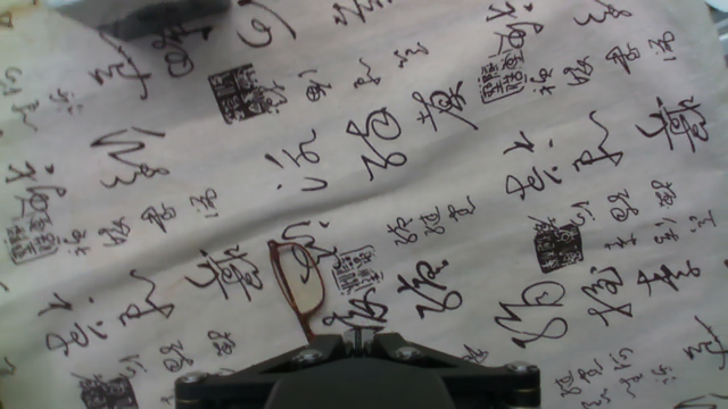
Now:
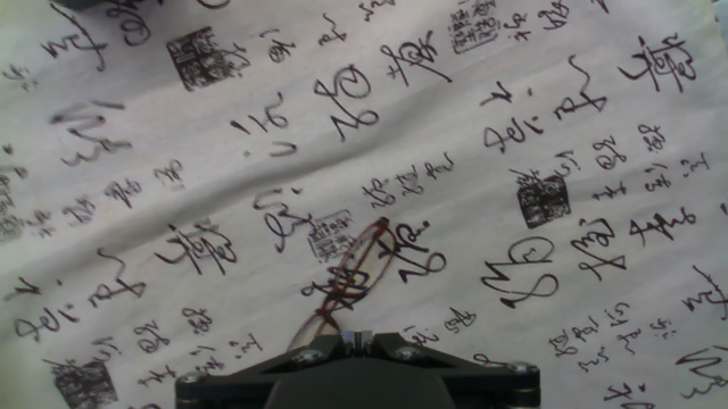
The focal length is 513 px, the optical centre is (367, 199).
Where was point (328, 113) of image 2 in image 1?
[358, 152]
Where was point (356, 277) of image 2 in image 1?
[375, 310]
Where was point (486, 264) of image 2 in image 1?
[500, 304]
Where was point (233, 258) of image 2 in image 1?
[260, 285]
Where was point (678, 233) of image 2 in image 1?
[683, 285]
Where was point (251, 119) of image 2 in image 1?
[285, 154]
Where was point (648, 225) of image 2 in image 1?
[655, 276]
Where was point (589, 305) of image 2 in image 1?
[595, 348]
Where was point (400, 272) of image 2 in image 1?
[418, 307]
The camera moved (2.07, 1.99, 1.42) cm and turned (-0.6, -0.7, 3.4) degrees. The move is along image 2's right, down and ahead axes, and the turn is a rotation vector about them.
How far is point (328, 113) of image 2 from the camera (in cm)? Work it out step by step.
In image 1: (358, 152)
Lens distortion: small
Without the rotation = (358, 152) rotated by (0.6, 0.7, -3.4) degrees = (361, 147)
Shift in y = 147 - 113 = 34 px
Pixels from centre = 147 - 199 = -52 px
Depth = (focal length * move down - pixels from centre * move ahead) / shift = (513 * 1.99 - (-52) * 1.42) / 34 = (1020.87 - (-73.84)) / 34 = 1094.71 / 34 = 32.2 cm
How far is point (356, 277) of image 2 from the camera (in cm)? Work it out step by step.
In image 1: (375, 310)
Lens distortion: small
Without the rotation = (375, 310) rotated by (0.6, 0.7, -3.4) degrees = (388, 304)
Shift in x = 388 - 356 = 32 px
Pixels from centre = 388 - 367 = 21 px
Depth = (focal length * move right - pixels from centre * move ahead) / shift = (513 * 2.07 - 21 * 1.42) / 32 = (1061.91 - 29.82) / 32 = 1032.09 / 32 = 32.3 cm
